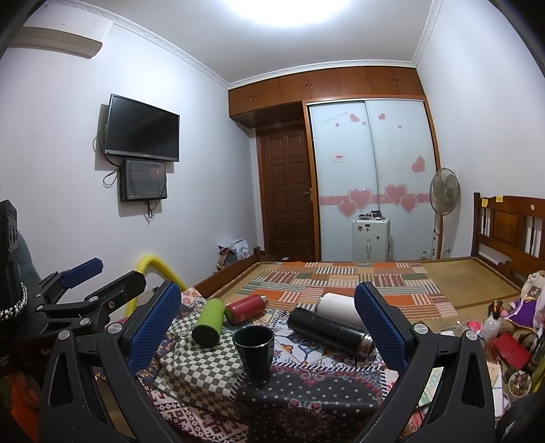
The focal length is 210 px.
<question>How far into the scene is pixel (381, 191), counting from the camera (m)? Answer in JSON.</question>
<answer>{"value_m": 2.04}</answer>
<question>what's the real distance pixel (376, 237) to pixel (140, 227)
[m] Answer in JSON.</question>
<answer>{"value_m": 1.99}</answer>
<question>For this image, determine the depth of pixel (134, 119). [m] Answer in JSON.</question>
<answer>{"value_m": 1.13}</answer>
<question>How far off is pixel (444, 197) from whoever took this picture (m)? Answer in JSON.</question>
<answer>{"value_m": 1.35}</answer>
<question>Quick check: how far is pixel (134, 119) from pixel (444, 197) (m)? Answer in JSON.</question>
<answer>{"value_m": 2.56}</answer>
<question>Depth reading at pixel (376, 237) (m)? Answer in JSON.</question>
<answer>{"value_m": 1.78}</answer>
<question>depth from camera for pixel (140, 227)
[m] Answer in JSON.</question>
<answer>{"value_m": 1.34}</answer>
